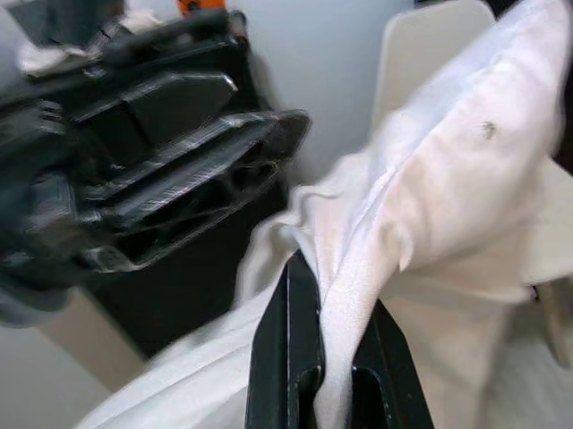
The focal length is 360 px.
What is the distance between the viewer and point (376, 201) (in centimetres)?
8.9

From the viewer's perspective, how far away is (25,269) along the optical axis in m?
0.106

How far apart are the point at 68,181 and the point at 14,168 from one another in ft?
0.045

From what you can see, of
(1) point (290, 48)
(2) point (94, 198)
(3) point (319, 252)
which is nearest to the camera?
(3) point (319, 252)

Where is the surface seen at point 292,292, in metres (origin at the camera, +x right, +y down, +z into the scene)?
(0.001, 0.018, 0.078)

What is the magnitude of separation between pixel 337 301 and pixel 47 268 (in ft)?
0.291

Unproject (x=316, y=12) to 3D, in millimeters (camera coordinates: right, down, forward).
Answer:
(70, -444, 824)

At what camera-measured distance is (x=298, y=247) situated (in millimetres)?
99

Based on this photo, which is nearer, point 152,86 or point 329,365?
point 329,365

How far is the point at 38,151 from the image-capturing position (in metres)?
0.108

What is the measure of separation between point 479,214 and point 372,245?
0.043 metres

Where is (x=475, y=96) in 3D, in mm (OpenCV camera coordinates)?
(61, -36, 117)

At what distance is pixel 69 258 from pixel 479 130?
0.130 m

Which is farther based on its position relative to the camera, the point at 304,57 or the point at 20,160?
the point at 304,57

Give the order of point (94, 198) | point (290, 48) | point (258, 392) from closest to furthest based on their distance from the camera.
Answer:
point (258, 392)
point (94, 198)
point (290, 48)

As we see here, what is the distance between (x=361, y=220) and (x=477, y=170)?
44mm

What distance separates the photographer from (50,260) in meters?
0.107

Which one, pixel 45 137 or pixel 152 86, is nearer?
pixel 45 137

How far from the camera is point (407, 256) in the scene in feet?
0.256

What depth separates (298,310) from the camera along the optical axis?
7.4cm

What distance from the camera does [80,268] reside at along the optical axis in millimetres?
111

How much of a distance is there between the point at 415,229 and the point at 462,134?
0.135 feet

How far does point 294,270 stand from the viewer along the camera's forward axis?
0.084 meters
